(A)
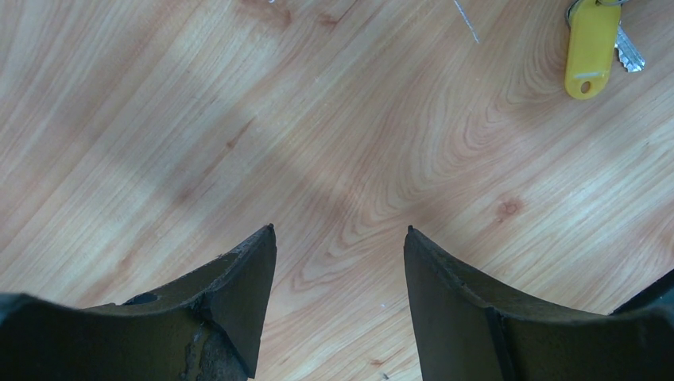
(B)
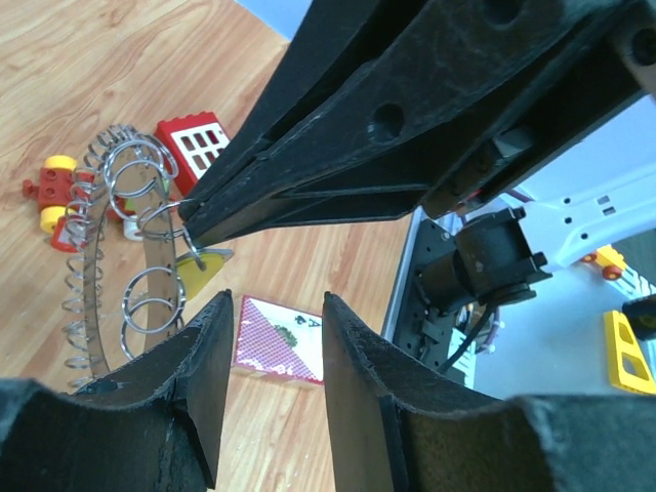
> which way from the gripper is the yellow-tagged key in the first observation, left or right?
right
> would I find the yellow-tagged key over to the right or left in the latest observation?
left
